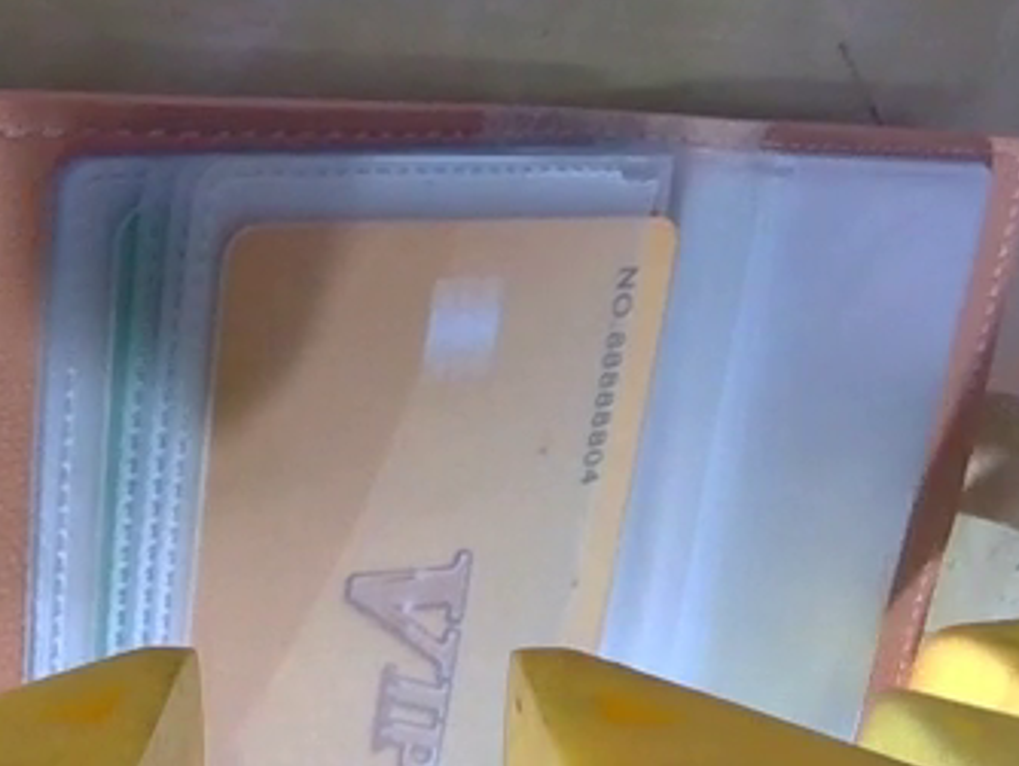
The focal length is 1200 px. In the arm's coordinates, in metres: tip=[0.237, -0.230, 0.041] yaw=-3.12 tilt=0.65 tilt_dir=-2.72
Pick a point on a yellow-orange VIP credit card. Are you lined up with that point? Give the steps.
Yellow-orange VIP credit card: at (434, 471)
Going straight down, the gripper lands at: (251, 548)
Offset right in the image ≈ 0.020 m
Offset up in the image ≈ 0.003 m
Image right, in the arm's axes = (cos(yaw), sin(yaw)) = (cos(-3.12), sin(-3.12)) = (-1.000, -0.022)
Image up, in the arm's axes = (-sin(yaw), cos(yaw)) = (0.022, -1.000)
Move = offset right × image right + offset up × image up = 0.020 × (-1.000, -0.022) + 0.003 × (0.022, -1.000) = (-0.020, -0.003) m
New position = tip + move = (0.237, -0.230) + (-0.020, -0.003) = (0.217, -0.233) m
Length of the move = √((-0.020)² + (-0.003)²) = 0.02022 m
Lined up (within 0.02 m)? 0.02022 ≥ 0.02, so no
